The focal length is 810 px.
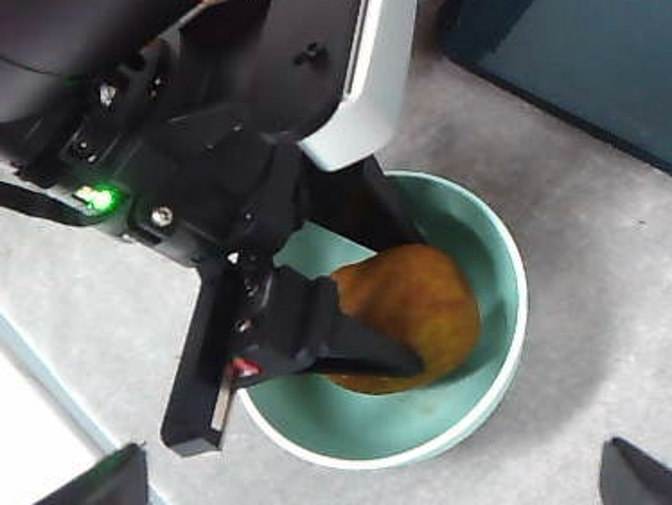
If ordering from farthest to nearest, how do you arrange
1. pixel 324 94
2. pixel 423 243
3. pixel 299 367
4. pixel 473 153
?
1. pixel 473 153
2. pixel 423 243
3. pixel 299 367
4. pixel 324 94

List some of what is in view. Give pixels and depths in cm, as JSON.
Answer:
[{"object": "bowl", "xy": [493, 365], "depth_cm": 31.0}]

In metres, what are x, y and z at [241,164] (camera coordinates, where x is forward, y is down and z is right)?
(0.245, -0.026, -0.028)

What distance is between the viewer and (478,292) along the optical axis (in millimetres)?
327

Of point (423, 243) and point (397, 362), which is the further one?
point (423, 243)

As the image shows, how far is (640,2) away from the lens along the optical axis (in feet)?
1.236

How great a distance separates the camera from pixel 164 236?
0.240 meters

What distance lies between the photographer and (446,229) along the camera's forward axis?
1.085ft

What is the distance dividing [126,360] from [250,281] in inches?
6.98

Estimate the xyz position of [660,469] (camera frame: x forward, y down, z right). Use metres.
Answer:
(0.107, 0.029, 0.044)

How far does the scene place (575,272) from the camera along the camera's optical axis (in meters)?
0.339

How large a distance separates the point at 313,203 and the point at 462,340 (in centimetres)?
7.6

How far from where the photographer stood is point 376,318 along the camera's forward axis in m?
0.296

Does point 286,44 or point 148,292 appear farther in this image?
point 148,292

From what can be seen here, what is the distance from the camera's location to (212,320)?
0.813 feet

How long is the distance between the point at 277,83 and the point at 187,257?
0.071 m

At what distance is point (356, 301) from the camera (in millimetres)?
301

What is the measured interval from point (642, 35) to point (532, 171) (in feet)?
0.266
